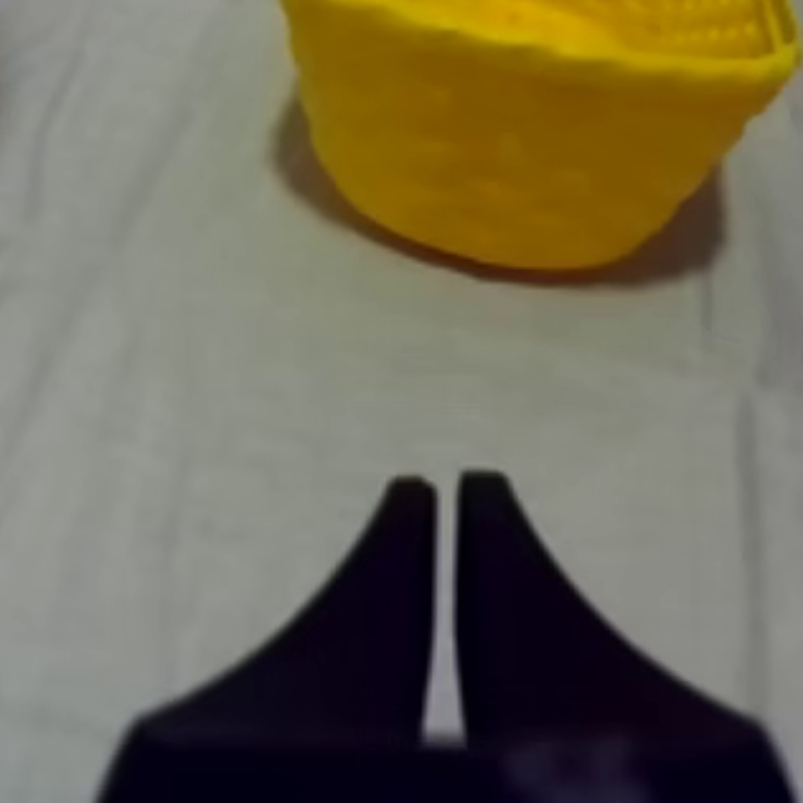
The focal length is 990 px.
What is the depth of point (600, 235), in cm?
35.0
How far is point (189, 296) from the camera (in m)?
0.333
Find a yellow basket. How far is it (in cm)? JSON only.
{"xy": [471, 31], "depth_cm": 27.7}
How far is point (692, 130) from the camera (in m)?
0.309
